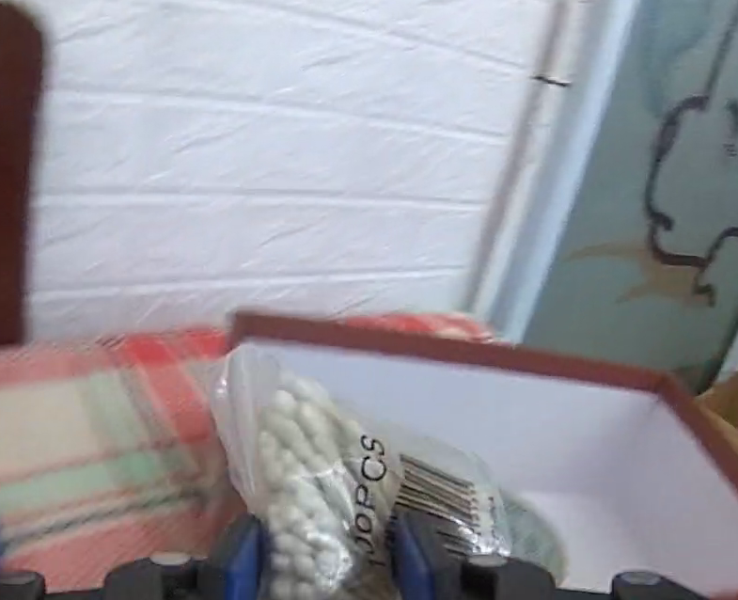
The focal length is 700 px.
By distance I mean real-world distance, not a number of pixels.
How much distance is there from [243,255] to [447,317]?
0.214 m

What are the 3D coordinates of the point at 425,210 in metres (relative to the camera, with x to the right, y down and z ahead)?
(0.057, -0.090, 0.698)

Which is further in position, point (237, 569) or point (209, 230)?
point (209, 230)

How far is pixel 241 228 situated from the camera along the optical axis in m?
0.573

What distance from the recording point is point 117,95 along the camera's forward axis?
1.492ft

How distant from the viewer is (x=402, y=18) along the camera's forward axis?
57.2 cm

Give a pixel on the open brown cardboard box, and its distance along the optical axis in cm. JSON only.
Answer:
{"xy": [675, 503], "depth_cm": 39.9}

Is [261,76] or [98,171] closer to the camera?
[98,171]

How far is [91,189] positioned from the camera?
0.475 metres

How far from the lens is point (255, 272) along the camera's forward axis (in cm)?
60.4

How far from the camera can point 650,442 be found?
433mm

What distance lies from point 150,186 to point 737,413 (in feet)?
4.617

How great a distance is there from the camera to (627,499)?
0.442 metres

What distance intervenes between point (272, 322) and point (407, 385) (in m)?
0.087

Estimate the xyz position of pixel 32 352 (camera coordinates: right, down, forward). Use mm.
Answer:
(-231, 33, 443)

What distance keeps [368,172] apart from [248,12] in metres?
0.195

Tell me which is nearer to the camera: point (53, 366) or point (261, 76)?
point (53, 366)

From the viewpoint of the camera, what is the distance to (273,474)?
13.7 cm
